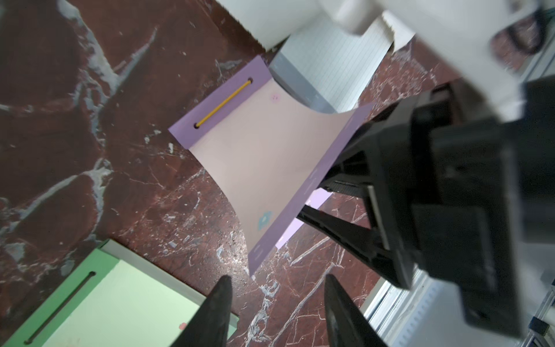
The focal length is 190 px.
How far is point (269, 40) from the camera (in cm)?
16.3
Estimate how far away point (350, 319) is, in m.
0.066
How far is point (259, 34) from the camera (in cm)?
15.8
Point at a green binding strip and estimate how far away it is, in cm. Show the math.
Position in the image: (79, 283)
Edges: (52, 294), (71, 312)
Size in the image = √((71 − 52)² + (312 − 294)²) = 26 px
Real size ≈ 1.8 cm
Distance from the camera = focal length × real size ÷ size in the image = 190 × 1.8 ÷ 26 = 13.2 cm
